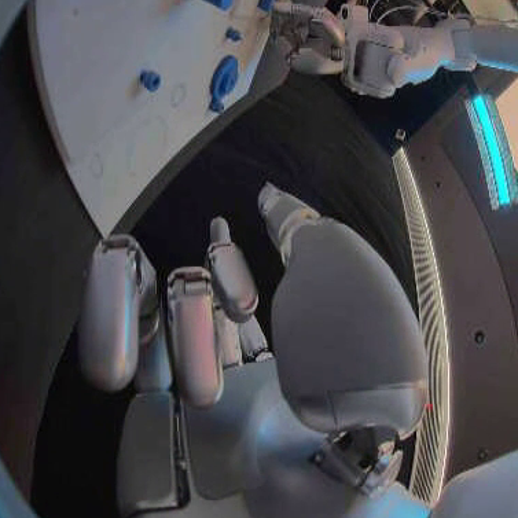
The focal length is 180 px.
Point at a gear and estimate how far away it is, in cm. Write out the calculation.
Location: (223, 79)
Endpoints: (214, 110), (232, 56)
Span in pixels = √((232 - 214)² + (110 - 56)²) = 57 px
Real span ≈ 7.5 cm
Distance = focal length · real span / span in pixels = 180 · 7.5 / 57 = 23.7 cm
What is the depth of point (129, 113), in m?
0.119
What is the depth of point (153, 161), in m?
0.200
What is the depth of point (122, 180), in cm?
15.9
